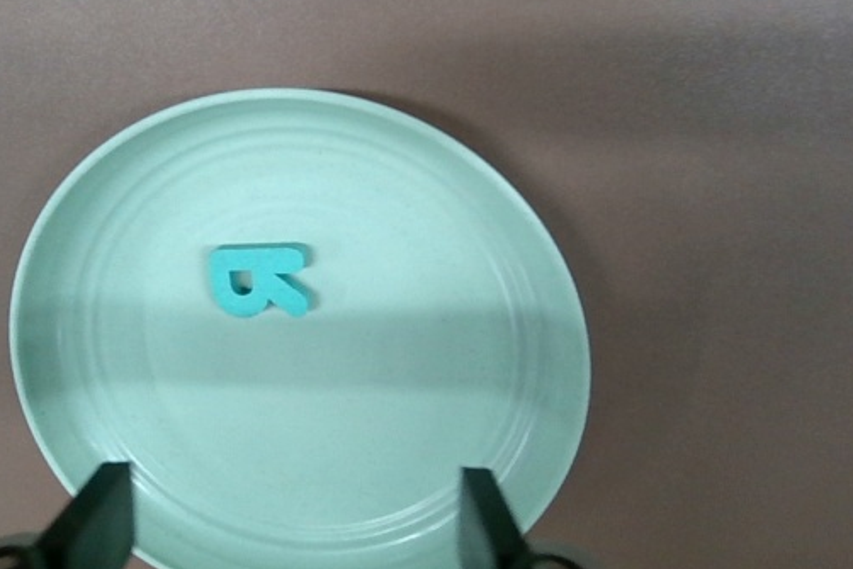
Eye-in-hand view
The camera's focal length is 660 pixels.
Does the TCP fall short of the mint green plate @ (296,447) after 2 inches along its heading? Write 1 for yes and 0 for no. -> 1
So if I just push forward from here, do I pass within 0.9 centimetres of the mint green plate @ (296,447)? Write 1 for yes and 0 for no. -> 0
